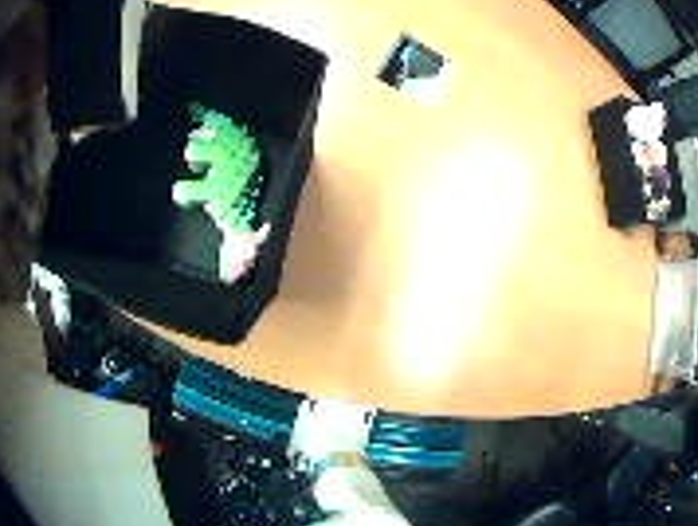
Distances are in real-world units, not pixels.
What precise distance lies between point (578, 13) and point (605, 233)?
109.2 cm

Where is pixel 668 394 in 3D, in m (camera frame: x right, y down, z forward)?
(1.394, 0.774, 0.818)

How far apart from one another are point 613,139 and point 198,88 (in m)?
0.99

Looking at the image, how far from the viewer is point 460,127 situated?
0.56 metres

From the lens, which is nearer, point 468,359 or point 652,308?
point 468,359

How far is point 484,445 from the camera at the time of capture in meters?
1.39

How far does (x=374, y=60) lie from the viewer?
53.2 cm

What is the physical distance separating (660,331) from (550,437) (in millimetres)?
1191

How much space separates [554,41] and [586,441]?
7.696 ft

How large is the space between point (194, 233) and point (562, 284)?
78.9 centimetres

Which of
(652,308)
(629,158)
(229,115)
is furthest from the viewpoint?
(652,308)

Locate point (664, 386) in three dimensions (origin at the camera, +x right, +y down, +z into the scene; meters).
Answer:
(1.135, 0.599, 0.688)

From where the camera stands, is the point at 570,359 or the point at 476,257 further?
the point at 570,359

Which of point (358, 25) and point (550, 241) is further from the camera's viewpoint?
point (550, 241)

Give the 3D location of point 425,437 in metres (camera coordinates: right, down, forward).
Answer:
(0.136, 0.387, 0.601)

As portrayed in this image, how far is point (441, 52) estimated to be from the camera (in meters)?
0.55

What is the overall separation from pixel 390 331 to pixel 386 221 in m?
0.20

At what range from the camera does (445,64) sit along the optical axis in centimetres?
55.4

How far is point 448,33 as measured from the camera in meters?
0.55

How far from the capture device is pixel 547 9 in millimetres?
609

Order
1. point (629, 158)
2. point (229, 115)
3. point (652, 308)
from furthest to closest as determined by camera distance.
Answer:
1. point (652, 308)
2. point (629, 158)
3. point (229, 115)

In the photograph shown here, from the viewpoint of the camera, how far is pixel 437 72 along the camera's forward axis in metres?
0.55

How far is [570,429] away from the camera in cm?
145.3
